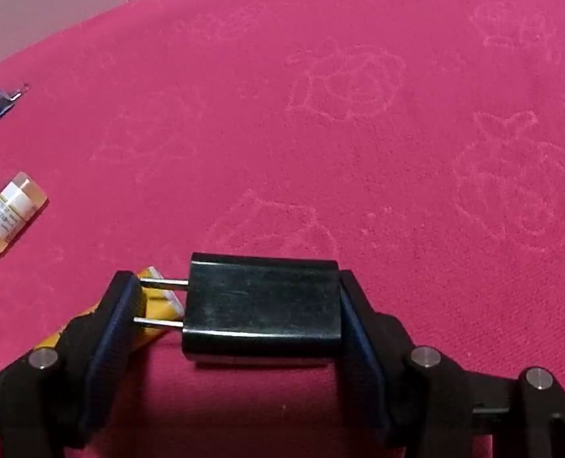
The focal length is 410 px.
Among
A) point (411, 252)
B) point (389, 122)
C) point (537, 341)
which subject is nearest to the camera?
point (537, 341)

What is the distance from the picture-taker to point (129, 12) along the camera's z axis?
29.0 cm

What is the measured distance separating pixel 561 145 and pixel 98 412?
18.2 cm

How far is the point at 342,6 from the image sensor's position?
0.224 meters

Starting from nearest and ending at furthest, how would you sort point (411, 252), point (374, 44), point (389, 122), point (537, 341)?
point (537, 341) → point (411, 252) → point (389, 122) → point (374, 44)

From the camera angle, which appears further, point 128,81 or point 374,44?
point 128,81

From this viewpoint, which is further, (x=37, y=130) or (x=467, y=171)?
(x=37, y=130)

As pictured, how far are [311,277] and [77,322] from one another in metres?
0.063

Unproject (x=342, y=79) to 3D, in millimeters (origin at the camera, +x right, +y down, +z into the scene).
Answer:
(30, -71, 186)

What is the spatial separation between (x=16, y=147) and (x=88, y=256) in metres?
0.122

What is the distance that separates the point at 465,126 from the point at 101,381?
158 mm

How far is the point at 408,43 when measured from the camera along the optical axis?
19.2 centimetres

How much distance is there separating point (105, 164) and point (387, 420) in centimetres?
17.4

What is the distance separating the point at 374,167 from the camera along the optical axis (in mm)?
154

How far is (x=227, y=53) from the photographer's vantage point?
0.720ft

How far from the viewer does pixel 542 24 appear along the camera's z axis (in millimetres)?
180

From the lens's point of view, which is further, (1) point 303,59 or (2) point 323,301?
(1) point 303,59

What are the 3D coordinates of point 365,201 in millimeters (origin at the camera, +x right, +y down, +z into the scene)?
(31, -9, 147)

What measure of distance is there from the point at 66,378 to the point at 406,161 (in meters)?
0.136

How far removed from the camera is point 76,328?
8.7cm

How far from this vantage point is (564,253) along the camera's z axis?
117 mm

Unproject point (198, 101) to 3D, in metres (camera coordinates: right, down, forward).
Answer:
(-0.043, -0.066, 0.199)

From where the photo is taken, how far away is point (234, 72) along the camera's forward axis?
20.7 cm
